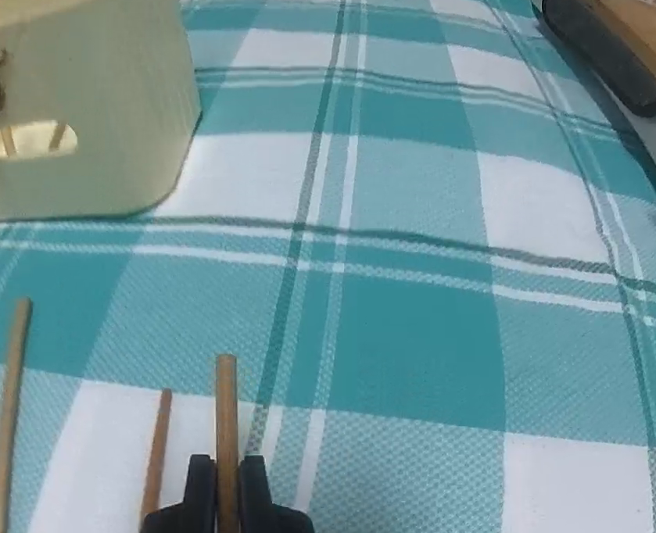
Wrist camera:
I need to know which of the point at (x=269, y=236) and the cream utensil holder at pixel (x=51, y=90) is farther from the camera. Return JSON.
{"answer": "point at (x=269, y=236)"}

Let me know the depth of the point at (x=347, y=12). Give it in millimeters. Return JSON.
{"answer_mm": 436}

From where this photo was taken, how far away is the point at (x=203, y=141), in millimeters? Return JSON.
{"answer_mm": 283}

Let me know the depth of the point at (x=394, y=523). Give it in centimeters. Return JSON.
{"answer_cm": 14.8}

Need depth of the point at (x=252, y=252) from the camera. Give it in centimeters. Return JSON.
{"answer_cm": 22.5}

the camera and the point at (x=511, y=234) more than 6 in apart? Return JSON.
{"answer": true}

